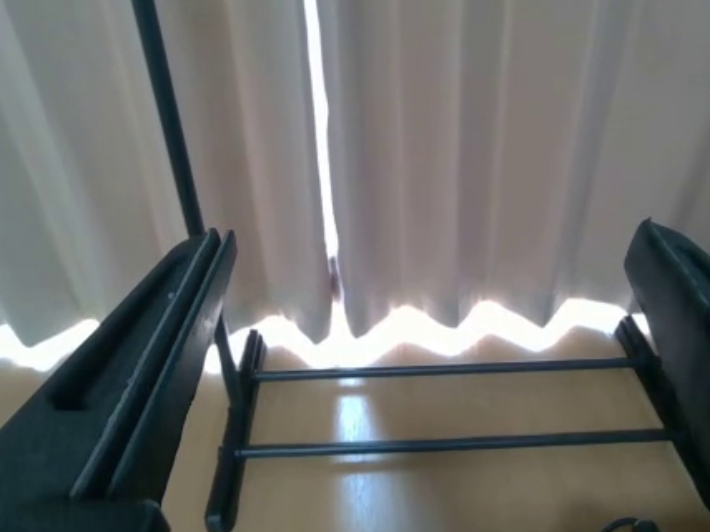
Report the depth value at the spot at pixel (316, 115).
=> roughly 78.1 cm
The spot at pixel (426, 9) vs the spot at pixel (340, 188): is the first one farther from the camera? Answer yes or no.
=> no
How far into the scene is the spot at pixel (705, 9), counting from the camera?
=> roughly 68.4 cm
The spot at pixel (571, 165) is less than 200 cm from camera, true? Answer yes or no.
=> yes
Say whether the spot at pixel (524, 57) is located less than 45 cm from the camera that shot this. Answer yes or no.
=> no
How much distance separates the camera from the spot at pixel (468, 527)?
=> roughly 73.9 cm
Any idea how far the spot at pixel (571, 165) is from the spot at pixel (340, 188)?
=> roughly 35.6 cm
